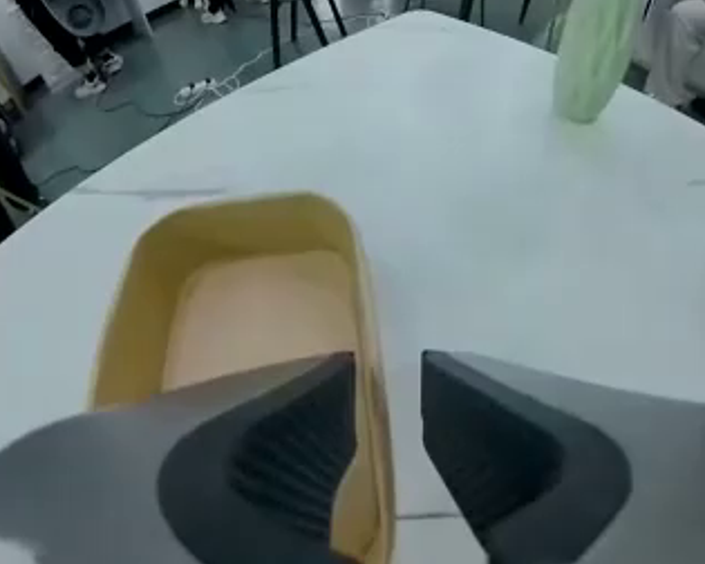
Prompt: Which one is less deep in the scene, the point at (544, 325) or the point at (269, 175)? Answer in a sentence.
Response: I'd say the point at (544, 325).

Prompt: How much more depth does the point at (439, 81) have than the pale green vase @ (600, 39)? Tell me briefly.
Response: Approximately 11.0 centimeters.

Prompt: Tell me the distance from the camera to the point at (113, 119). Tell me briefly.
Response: Roughly 171.9 centimeters.

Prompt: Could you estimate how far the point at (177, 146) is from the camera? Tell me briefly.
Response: Roughly 26.0 centimeters.

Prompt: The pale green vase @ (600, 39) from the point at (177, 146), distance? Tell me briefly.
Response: 34.0 centimeters or so.

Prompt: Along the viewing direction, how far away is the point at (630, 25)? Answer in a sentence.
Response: The depth is 13.4 centimeters.

